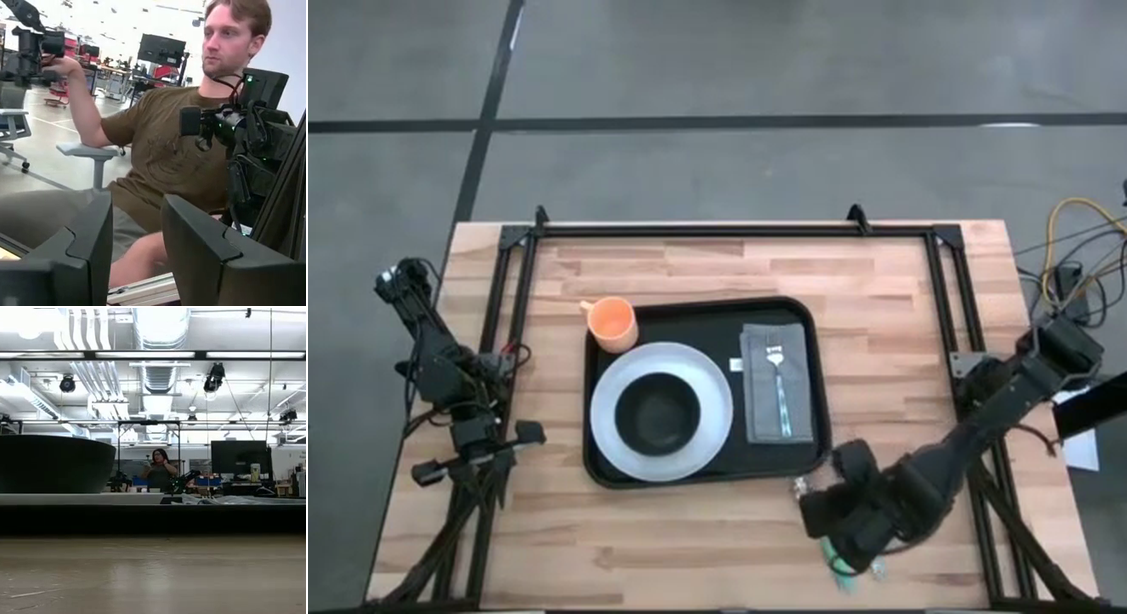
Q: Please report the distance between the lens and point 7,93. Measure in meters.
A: about 2.23 m
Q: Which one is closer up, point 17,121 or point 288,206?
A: point 288,206
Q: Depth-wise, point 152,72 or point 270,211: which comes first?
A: point 270,211
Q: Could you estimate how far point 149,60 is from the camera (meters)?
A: about 3.30 m
